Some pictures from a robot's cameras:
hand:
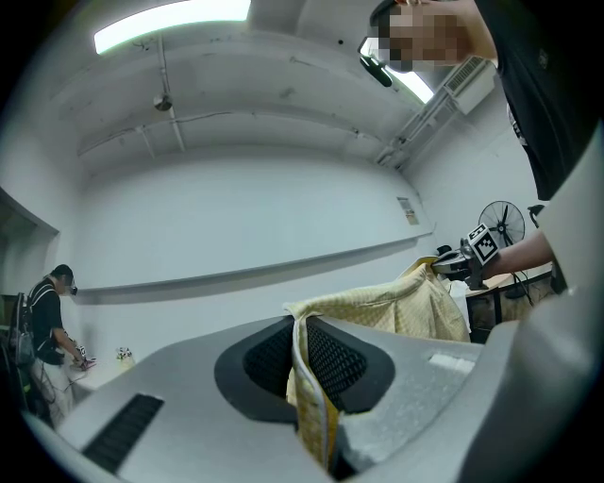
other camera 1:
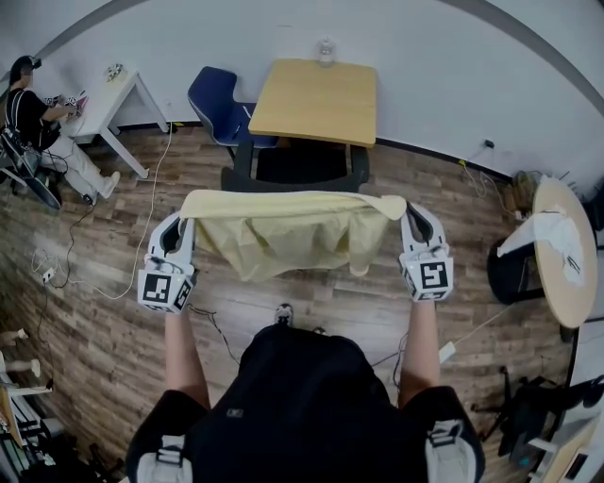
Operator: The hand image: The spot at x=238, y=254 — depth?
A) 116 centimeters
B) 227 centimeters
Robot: A) 116 centimeters
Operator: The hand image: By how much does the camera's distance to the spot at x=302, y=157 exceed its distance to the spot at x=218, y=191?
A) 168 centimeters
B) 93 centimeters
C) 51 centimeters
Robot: C) 51 centimeters
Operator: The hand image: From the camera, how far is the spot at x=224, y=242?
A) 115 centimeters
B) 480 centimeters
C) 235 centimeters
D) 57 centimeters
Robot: A) 115 centimeters
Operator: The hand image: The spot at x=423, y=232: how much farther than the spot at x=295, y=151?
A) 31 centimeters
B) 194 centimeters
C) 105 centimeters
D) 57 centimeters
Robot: A) 31 centimeters
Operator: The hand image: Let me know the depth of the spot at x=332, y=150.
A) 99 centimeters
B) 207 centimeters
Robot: B) 207 centimeters
